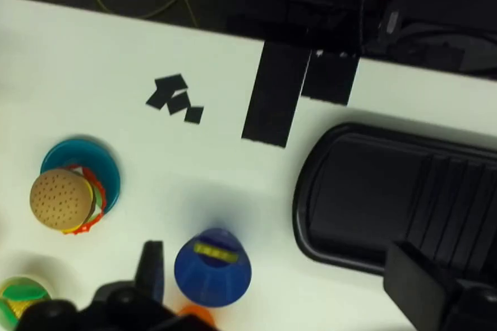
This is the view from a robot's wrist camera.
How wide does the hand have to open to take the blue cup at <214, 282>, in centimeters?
7.8

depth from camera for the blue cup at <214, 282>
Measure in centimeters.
43.1

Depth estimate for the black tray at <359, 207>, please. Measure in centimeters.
45.5

